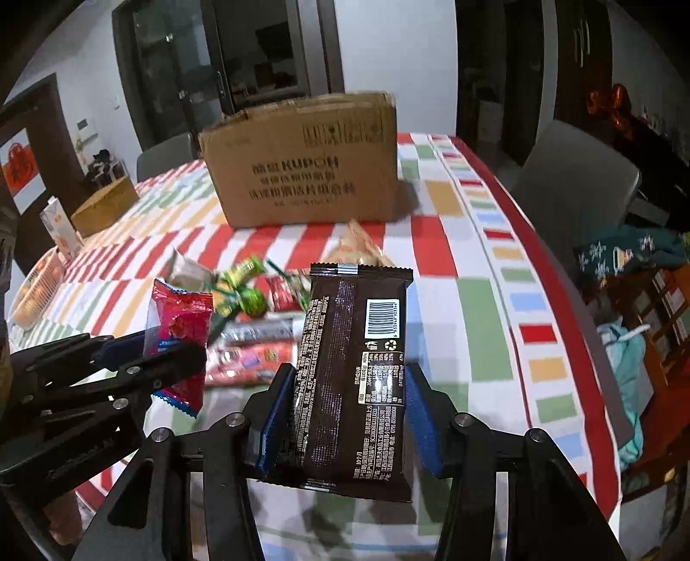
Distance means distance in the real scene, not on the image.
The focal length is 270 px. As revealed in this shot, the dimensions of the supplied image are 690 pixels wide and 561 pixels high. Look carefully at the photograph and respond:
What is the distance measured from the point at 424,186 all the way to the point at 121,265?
54.5cm

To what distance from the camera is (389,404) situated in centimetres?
10.2

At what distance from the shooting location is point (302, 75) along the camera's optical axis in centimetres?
118.1

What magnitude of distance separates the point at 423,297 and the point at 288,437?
0.179m

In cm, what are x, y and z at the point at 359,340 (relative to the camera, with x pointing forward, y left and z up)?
(12.1, -0.5, -2.0)

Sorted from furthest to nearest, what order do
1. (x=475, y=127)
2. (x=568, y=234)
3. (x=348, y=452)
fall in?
(x=475, y=127) > (x=568, y=234) > (x=348, y=452)

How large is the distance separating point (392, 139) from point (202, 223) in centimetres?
32.7

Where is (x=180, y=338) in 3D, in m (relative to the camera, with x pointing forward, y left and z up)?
(0.120, 0.089, -0.022)

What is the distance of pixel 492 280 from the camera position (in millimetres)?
243

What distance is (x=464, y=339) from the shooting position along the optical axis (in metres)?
0.205

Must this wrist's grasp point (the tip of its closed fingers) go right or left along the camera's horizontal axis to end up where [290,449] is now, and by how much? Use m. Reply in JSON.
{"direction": "left", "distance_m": 0.025}

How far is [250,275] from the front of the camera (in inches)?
10.70

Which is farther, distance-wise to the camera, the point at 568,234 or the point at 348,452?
the point at 568,234

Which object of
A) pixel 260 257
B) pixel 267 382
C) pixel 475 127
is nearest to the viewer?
pixel 267 382

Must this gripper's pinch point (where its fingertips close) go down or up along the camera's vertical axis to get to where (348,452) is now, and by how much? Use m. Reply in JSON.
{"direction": "down", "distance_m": 0.024}

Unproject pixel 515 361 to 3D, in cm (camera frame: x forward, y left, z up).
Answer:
(18.4, -13.7, -5.3)

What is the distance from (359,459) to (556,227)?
729 mm

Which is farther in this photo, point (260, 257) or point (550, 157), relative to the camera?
point (550, 157)

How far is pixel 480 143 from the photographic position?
8.685 ft

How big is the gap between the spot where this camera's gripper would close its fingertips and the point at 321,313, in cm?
3.2

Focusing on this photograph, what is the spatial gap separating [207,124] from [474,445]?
2.412 meters

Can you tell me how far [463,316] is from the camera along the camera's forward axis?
220mm

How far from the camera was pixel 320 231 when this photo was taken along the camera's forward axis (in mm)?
321

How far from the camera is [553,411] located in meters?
0.150

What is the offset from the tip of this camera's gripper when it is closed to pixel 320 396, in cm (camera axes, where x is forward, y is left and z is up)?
(-2.4, 1.3, -0.5)

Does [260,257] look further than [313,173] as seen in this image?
Yes

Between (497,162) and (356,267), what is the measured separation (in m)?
2.947
